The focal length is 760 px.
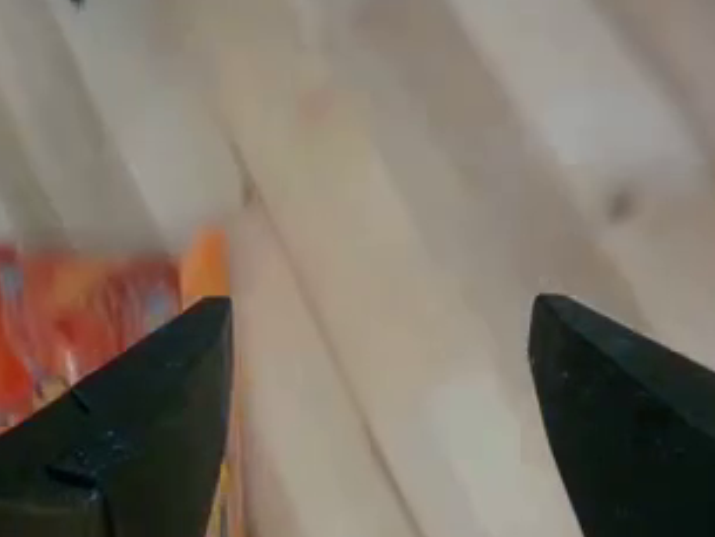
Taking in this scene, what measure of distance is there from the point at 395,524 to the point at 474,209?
0.103 metres

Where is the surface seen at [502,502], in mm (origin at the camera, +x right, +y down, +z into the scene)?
(42, 67, 229)

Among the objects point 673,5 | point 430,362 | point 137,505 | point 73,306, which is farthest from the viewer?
point 73,306

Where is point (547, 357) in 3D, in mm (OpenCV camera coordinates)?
(25, 11, 102)

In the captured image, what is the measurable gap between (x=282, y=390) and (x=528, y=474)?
85mm

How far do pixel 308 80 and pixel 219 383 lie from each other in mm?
163

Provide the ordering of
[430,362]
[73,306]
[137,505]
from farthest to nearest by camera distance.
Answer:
[73,306]
[430,362]
[137,505]

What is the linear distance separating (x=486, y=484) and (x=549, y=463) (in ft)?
0.068

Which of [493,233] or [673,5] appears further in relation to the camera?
[493,233]

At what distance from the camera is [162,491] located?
7.5 cm

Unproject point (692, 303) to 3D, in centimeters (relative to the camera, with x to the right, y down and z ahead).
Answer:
(8.4, 0.8, 19.6)

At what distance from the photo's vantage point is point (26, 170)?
12.16 inches

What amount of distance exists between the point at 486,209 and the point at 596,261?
0.033 meters

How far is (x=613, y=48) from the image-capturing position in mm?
196

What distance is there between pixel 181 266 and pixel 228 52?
0.241ft

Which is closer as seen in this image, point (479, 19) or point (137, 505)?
point (137, 505)

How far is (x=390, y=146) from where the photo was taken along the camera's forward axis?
0.230 metres

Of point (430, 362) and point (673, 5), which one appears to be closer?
point (673, 5)

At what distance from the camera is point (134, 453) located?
0.066m

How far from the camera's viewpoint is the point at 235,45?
0.251 m

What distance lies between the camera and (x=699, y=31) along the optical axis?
0.185m

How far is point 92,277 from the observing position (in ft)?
0.864

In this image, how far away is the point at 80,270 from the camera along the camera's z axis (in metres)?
0.267
